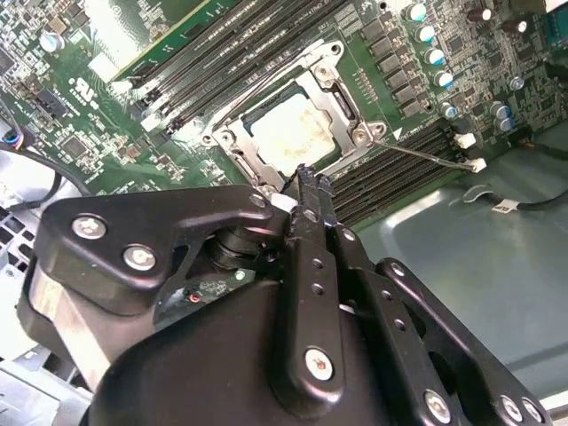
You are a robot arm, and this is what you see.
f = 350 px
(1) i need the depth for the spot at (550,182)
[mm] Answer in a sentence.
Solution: The spot at (550,182) appears at a camera distance of 197mm.
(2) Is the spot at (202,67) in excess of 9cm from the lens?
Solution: Yes.
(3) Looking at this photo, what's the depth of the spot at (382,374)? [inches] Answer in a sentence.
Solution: The spot at (382,374) is at a depth of 2.9in.
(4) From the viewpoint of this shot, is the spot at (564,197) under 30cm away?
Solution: Yes.
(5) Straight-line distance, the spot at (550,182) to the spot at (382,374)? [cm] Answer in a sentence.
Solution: The actual distance between the spot at (550,182) and the spot at (382,374) is close to 18.7cm.
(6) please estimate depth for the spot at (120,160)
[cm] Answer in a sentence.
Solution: Relative to the camera, the spot at (120,160) sits at a depth of 23.1cm.
